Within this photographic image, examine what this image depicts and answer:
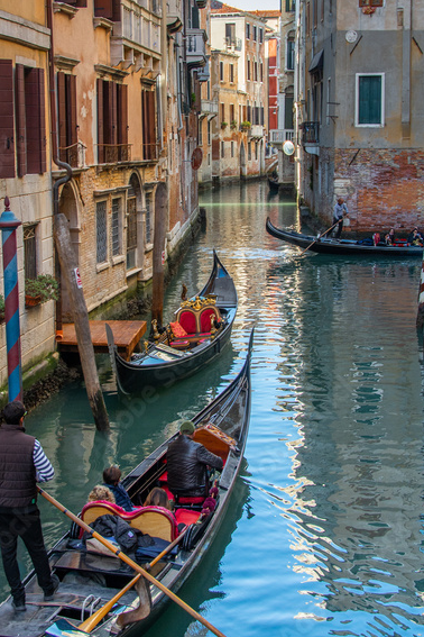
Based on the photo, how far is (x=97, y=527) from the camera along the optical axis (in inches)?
248

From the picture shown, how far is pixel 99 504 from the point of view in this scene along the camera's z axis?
6278 mm

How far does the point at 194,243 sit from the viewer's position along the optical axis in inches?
1080

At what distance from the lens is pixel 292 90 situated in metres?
45.8

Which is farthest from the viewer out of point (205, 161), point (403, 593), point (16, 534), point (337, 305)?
point (205, 161)

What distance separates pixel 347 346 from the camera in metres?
14.3

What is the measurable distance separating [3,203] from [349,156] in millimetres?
16677

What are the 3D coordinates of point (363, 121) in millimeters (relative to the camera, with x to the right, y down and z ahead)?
(3960, -5112, 24773)

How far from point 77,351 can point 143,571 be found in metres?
6.24

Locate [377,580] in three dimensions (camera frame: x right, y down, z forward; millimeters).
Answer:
(1146, 1804, 6821)

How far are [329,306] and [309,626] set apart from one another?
11622 millimetres

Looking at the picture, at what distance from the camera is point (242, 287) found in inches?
778

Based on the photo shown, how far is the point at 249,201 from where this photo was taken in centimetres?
4245

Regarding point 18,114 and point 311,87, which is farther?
point 311,87

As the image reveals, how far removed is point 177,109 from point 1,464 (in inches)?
821

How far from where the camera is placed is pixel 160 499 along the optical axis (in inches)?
283

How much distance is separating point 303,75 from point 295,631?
109 ft

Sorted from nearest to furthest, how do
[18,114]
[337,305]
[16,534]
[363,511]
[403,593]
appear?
[16,534]
[403,593]
[363,511]
[18,114]
[337,305]

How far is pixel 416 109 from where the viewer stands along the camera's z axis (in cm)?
2452

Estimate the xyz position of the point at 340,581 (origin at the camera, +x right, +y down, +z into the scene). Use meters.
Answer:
(0.89, 1.81, 6.81)

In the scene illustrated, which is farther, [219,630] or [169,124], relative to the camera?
[169,124]

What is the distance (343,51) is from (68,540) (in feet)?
67.6

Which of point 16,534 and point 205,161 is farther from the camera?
point 205,161
